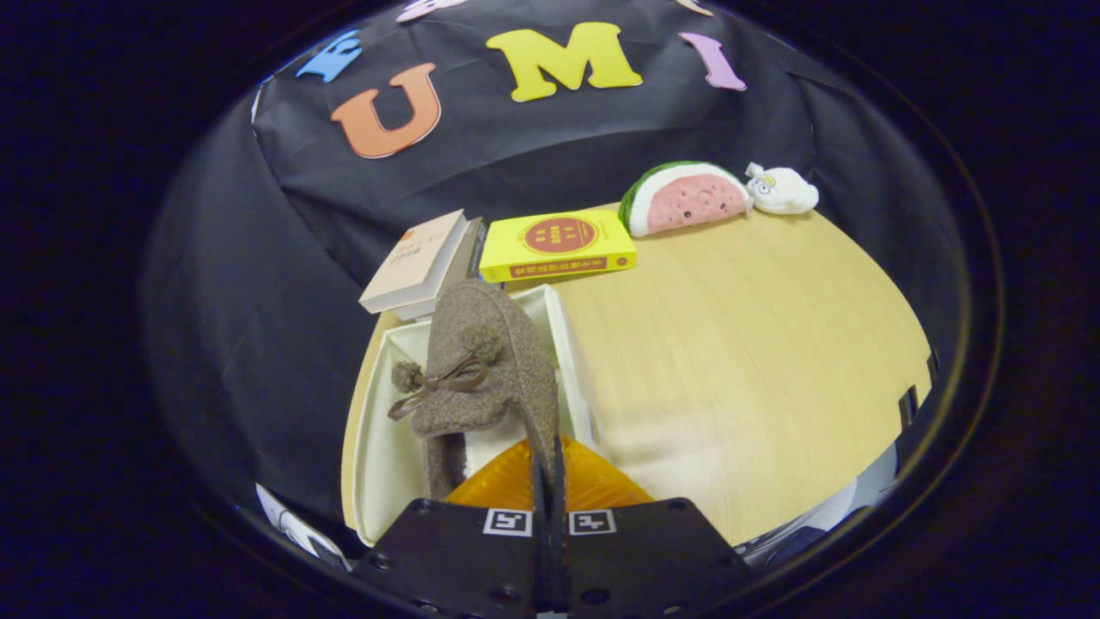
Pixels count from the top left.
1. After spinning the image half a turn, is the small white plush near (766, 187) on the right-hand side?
no
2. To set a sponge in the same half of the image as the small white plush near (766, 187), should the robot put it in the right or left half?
right
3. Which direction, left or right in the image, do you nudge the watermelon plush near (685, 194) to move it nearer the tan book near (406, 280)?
left
